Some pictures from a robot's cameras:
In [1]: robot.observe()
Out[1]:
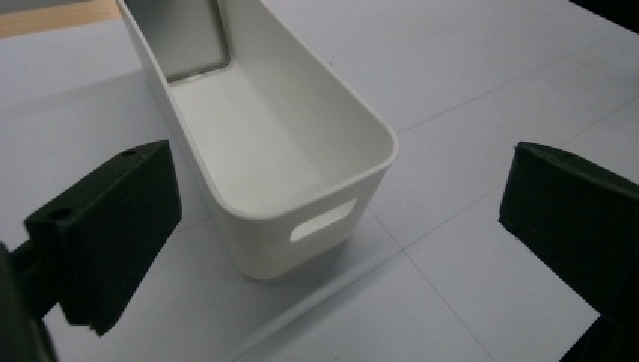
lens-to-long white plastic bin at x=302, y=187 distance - 0.26 m
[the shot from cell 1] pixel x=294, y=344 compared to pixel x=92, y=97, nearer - pixel x=294, y=344
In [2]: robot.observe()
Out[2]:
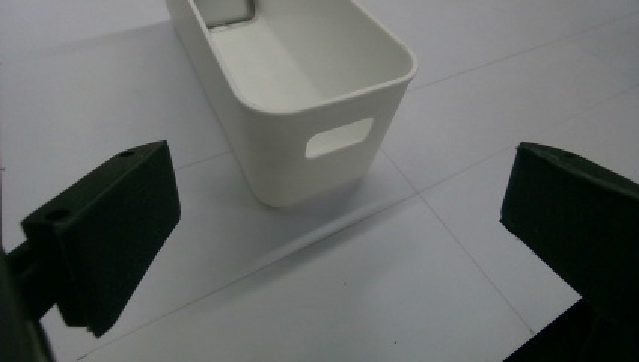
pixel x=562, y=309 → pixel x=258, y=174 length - 0.20 m
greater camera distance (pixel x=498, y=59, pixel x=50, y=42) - pixel x=498, y=59
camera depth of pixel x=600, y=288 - 0.07 m
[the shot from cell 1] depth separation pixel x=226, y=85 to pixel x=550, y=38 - 0.13 m
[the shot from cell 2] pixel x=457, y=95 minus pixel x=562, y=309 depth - 0.11 m
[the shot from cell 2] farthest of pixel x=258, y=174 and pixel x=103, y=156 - pixel x=103, y=156
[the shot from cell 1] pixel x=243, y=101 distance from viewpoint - 0.31 m
